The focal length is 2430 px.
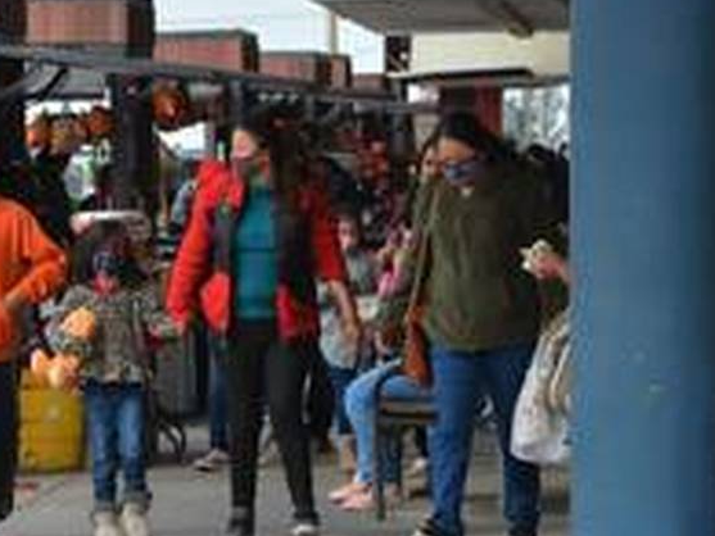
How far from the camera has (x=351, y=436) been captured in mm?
13142

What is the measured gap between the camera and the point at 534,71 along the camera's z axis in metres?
41.4

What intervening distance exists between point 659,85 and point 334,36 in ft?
188

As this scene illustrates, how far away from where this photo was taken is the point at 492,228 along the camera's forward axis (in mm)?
10131

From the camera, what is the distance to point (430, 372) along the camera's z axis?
34.6 ft

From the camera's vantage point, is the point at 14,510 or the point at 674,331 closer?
the point at 674,331

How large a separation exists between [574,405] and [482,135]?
233 cm

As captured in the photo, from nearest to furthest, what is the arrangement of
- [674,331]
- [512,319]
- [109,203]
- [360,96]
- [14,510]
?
[674,331] → [512,319] → [14,510] → [109,203] → [360,96]

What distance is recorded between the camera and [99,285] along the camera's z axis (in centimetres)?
1101

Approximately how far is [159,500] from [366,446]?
57.3 inches

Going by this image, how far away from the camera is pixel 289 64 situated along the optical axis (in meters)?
35.3

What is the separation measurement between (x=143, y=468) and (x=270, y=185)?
1398 mm

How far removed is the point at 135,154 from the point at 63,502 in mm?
5778

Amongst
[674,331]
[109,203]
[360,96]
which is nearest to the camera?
[674,331]

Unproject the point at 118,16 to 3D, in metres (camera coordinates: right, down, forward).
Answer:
(-1.90, -2.01, 19.33)

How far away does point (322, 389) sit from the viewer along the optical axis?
46.8ft

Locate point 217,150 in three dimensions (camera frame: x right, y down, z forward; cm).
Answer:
(-102, -86, 1773)

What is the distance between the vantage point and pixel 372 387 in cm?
1110

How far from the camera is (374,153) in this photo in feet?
96.9

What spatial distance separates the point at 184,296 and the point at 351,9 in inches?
898

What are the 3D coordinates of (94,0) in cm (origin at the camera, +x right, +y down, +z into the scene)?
(-209, -212, 1921)

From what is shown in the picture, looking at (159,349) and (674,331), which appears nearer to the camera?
(674,331)

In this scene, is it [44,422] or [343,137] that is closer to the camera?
[44,422]
